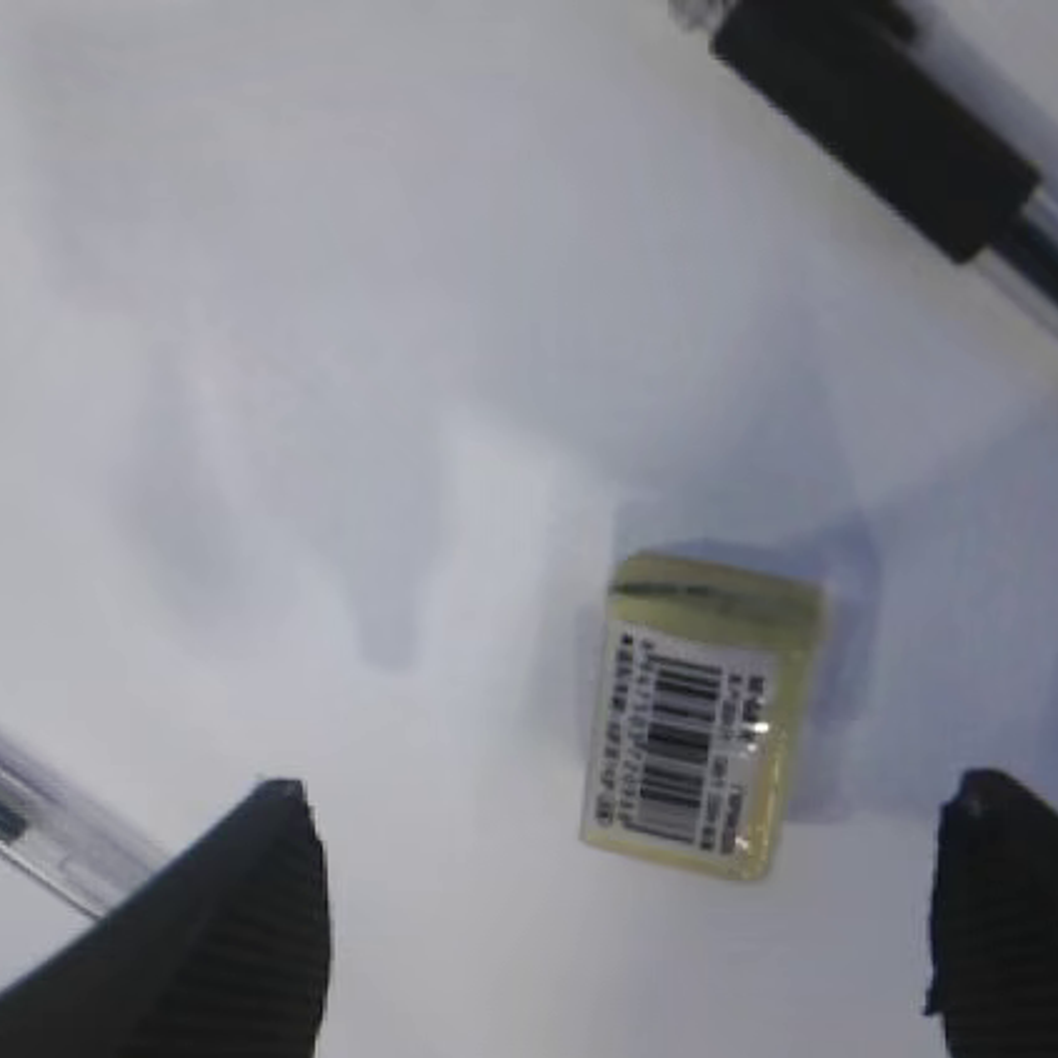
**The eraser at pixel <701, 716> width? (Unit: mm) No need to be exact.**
21

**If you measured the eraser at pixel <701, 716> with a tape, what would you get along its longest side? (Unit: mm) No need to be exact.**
34

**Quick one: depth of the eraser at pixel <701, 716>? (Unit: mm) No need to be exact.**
129

